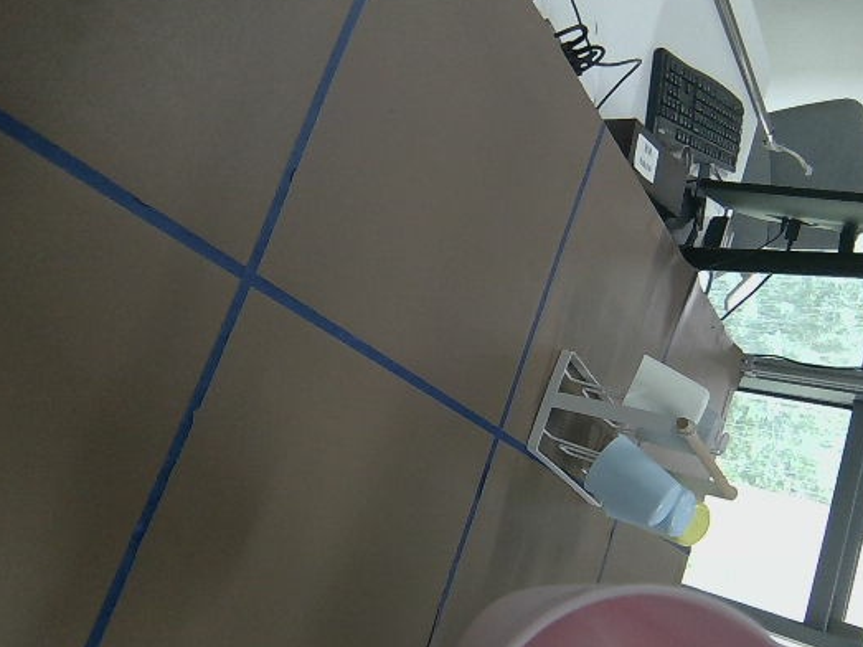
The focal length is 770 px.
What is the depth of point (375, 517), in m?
0.697
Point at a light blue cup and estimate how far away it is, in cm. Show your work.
Pixel: (639, 494)
Edges: (614, 518), (660, 468)
Size in pixels = sqrt((660 - 614)^2 + (518 - 468)^2) = 68 px
Real size: about 7.7 cm
Distance from the camera = focal length * real size / size in pixels = 770 * 7.7 / 68 = 87.2 cm
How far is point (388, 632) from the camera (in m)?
0.740
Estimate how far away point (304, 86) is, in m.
0.556
